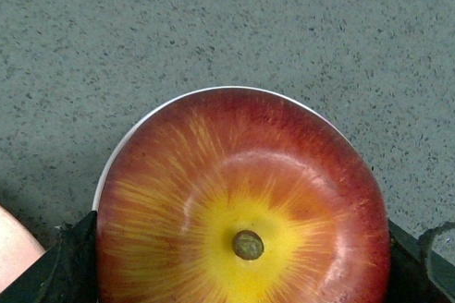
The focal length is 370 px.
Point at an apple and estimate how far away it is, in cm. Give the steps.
Location: (242, 241)
Endpoints: (97, 231), (387, 231)
Size in the image = 387 - 97 = 290 px
Actual size ≈ 6.5 cm
Distance from the camera = focal length * actual size / size in the image = 370 * 6.5 / 290 = 8.3 cm
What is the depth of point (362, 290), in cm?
7.7
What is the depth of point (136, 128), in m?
0.09
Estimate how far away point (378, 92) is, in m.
0.23
